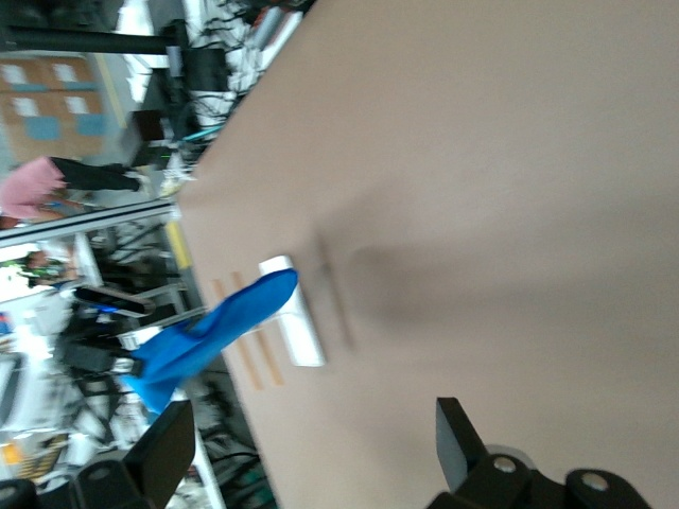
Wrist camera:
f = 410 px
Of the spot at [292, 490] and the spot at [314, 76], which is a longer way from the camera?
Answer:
spot at [292, 490]
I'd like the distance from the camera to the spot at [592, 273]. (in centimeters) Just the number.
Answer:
39.8
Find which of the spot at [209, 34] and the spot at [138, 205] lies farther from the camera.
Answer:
spot at [138, 205]
